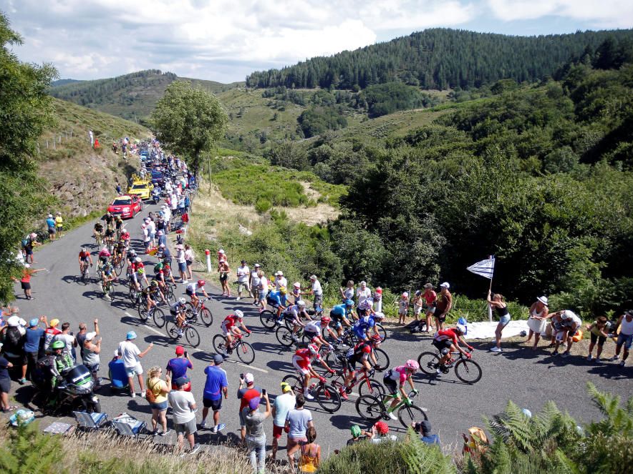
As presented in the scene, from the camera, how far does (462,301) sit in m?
18.8

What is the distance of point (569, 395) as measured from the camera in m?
10.7

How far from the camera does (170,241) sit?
960 inches

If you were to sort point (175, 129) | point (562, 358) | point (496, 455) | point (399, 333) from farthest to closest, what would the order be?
point (175, 129)
point (399, 333)
point (562, 358)
point (496, 455)

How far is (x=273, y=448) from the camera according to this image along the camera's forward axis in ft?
27.6

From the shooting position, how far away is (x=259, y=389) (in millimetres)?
11083

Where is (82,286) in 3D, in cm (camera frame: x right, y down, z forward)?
(-983, 208, 1848)

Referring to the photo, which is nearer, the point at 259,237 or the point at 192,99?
the point at 259,237

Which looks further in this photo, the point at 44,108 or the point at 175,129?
the point at 175,129

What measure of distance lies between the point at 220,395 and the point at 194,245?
16.7m

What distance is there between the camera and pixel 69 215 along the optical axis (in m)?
30.3

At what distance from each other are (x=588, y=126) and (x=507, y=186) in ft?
190

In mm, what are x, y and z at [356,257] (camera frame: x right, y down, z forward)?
(2444, 1283, 27394)

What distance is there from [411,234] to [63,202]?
23.5m

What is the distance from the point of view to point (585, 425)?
6.10m

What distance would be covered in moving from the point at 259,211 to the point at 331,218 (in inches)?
302

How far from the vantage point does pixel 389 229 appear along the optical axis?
3286 cm

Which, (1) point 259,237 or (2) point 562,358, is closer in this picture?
(2) point 562,358

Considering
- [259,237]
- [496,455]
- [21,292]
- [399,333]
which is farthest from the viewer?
[259,237]

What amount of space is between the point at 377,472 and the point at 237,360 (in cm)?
667

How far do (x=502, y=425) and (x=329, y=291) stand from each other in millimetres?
15335

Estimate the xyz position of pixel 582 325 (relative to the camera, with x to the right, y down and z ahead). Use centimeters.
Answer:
(868, 290, 1459)

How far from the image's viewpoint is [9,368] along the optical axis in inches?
421
